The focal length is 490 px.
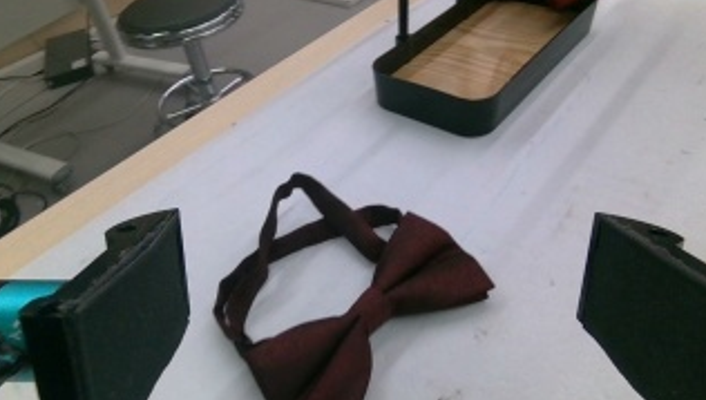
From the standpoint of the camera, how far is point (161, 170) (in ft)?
1.25

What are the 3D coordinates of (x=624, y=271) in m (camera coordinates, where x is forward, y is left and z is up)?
(0.086, -0.048, -0.013)

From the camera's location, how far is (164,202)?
12.55 inches

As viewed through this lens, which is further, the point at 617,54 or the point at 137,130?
the point at 137,130

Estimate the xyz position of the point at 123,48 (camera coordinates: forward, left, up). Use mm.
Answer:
(1841, 882, 584)

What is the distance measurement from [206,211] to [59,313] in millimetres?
257

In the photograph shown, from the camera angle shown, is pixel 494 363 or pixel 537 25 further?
pixel 537 25

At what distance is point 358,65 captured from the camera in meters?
0.42

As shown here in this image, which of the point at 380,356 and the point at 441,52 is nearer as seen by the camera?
the point at 380,356

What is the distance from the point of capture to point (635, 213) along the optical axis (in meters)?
0.27

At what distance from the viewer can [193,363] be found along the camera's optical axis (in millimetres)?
231

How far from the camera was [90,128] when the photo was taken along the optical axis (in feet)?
5.35

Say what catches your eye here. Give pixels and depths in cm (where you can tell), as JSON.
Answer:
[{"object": "wooden tray", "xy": [465, 112], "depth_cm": 32.3}, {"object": "plain dark red bow tie", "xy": [354, 313]}]

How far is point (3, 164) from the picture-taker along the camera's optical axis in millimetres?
1441

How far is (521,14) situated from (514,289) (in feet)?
0.96

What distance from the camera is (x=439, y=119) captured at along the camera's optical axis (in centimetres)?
34.0

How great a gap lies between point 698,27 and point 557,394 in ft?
1.18

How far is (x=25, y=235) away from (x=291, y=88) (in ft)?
0.76
